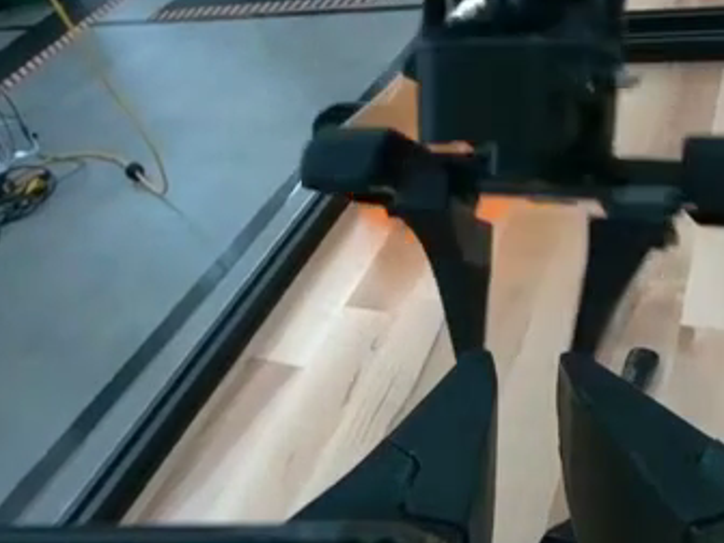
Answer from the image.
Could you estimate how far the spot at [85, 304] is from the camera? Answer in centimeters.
211.9

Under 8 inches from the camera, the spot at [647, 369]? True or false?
false

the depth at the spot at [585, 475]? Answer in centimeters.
8.5

